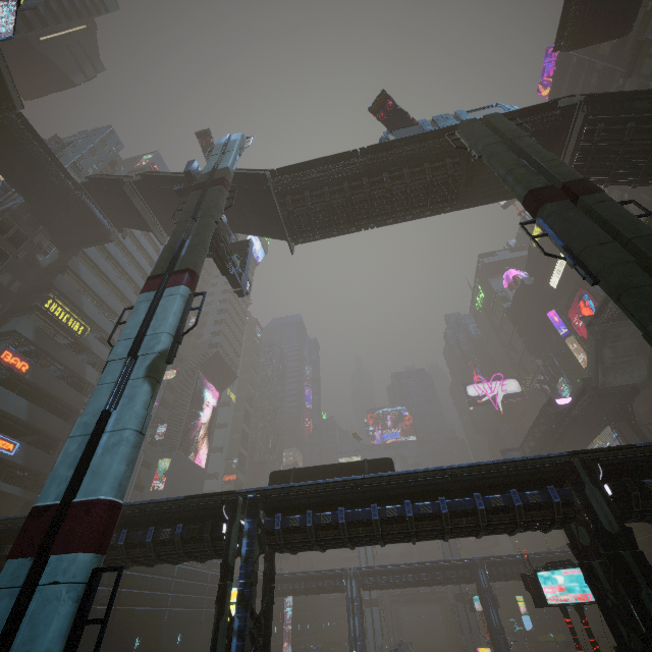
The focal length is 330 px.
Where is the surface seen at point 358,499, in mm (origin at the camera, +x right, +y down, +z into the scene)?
(1314, 7114, 13352)

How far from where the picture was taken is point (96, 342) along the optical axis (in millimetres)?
35406

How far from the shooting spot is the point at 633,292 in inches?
327

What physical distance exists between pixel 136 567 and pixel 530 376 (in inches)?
3196

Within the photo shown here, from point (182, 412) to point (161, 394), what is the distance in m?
4.81

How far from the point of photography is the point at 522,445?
5131 cm

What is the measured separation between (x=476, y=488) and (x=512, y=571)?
30784mm

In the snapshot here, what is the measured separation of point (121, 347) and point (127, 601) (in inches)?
880

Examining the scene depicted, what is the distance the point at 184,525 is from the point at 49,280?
3046cm

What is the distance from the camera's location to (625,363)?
30.7 m

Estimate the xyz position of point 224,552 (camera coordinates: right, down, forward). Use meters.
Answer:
(-4.12, 9.21, 13.24)

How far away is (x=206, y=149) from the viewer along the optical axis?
37.2 meters

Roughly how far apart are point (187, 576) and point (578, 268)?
36.6 metres

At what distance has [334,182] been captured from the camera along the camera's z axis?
21.5m

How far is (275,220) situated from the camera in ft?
78.4

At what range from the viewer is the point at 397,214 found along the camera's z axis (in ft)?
72.4

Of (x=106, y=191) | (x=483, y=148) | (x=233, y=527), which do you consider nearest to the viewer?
(x=233, y=527)

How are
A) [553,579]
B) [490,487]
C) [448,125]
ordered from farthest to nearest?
[448,125] > [553,579] > [490,487]

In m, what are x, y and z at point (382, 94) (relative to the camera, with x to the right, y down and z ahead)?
(4.08, -16.71, 23.50)

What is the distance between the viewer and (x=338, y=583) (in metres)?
35.6

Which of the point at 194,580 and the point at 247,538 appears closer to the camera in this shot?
the point at 247,538

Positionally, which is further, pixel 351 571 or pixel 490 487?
pixel 351 571

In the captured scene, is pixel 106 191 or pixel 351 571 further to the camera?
pixel 351 571
